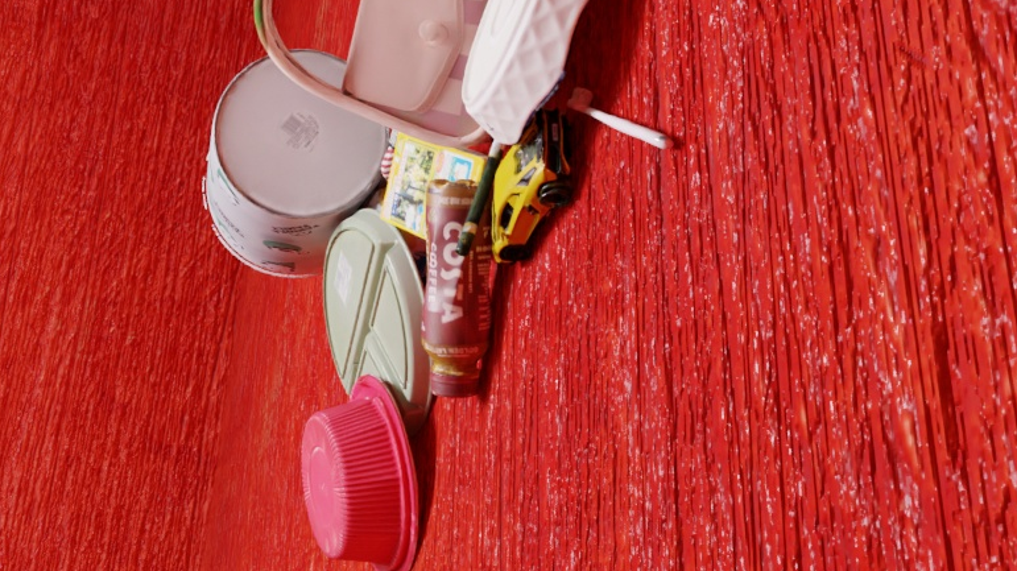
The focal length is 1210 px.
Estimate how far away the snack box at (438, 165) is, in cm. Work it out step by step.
Endpoints: (440, 145), (417, 238)
Actual size ~ 8.6 cm
Apparent size = sqrt((440 - 417)**2 + (238 - 145)**2) = 96 px
Depth = focal length * actual size / apparent size = 1210 * 8.6 / 96 = 108.4 cm
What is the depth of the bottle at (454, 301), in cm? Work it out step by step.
Endpoints: (462, 180), (454, 396)
Actual size ~ 17.7 cm
Apparent size = sqrt((462 - 454)**2 + (396 - 180)**2) = 216 px
Depth = focal length * actual size / apparent size = 1210 * 17.7 / 216 = 99.2 cm
